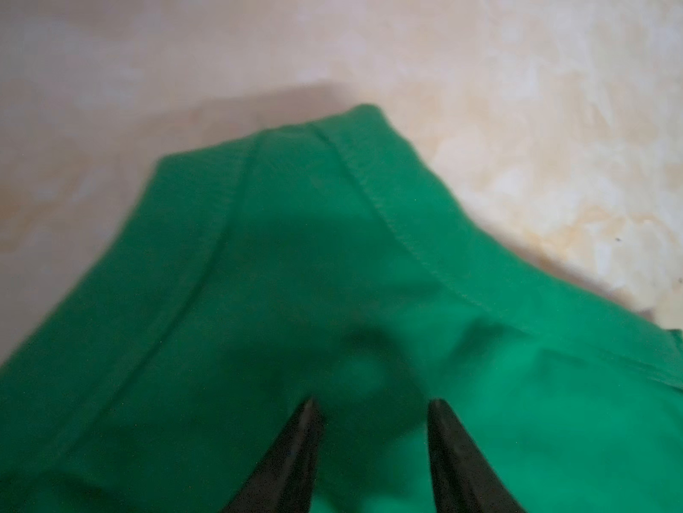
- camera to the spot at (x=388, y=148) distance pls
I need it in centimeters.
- About 11.2 centimeters.
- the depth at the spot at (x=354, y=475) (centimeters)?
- About 9.9 centimeters.
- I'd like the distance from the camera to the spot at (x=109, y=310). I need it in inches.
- About 3.8 inches.
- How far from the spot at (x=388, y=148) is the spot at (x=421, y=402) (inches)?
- About 3.6 inches.
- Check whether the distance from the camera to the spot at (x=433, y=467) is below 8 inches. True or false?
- True.
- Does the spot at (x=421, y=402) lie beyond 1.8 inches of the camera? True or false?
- True.
